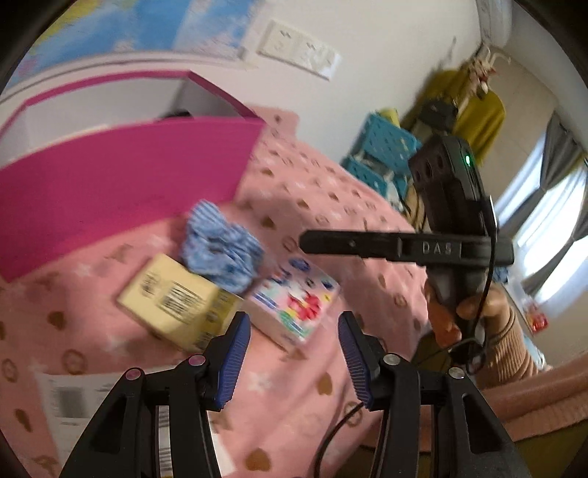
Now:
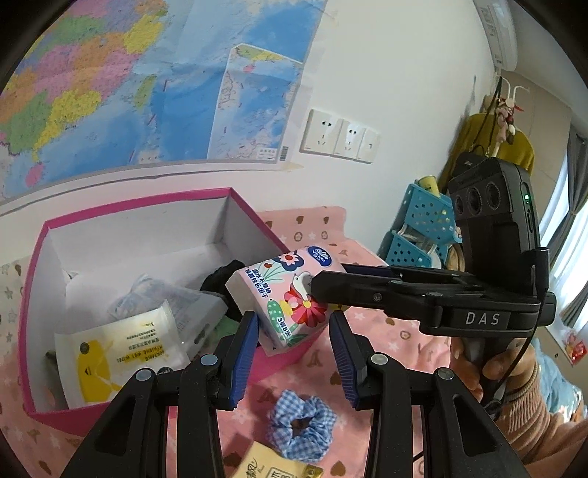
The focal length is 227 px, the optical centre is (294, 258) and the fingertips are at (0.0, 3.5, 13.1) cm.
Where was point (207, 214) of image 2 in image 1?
[166, 92]
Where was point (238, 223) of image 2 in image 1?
[194, 98]
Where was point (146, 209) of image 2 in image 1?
[113, 85]
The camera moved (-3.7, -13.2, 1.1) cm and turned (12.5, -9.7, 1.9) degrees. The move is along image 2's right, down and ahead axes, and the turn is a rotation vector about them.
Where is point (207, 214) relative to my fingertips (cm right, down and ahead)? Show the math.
Same point in image 1: (166, 92)
Lens distortion: too large to triangulate
Estimated depth ≈ 32.4 cm
Right of the camera ≈ -13.3 cm
Down from the camera ≈ -6.8 cm
From the fingertips = (right, down, depth) - fingertips = (-13.3, -6.8, 32.4) - (0.0, 3.5, 13.1) = (-13.3, -10.3, 19.3) cm
Is that point where the fingertips would close? no
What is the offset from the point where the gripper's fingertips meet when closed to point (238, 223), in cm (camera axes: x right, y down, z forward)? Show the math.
Same point in image 1: (194, 98)
Lens distortion: too large to triangulate
Estimated depth ≈ 31.9 cm
Right of the camera ≈ -8.1 cm
Down from the camera ≈ -5.2 cm
From the fingertips = (right, down, depth) - fingertips = (-8.1, -5.2, 31.9) - (0.0, 3.5, 13.1) = (-8.1, -8.7, 18.8) cm
Is that point where the fingertips would close? no
